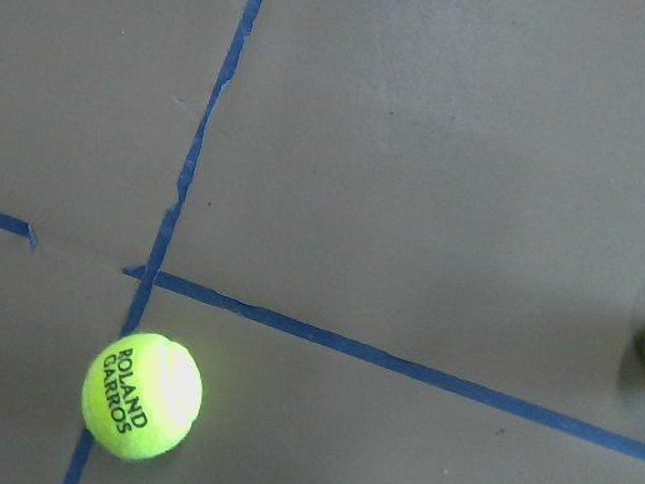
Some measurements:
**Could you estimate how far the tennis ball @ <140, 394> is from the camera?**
0.314m

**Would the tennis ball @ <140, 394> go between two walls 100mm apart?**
Yes

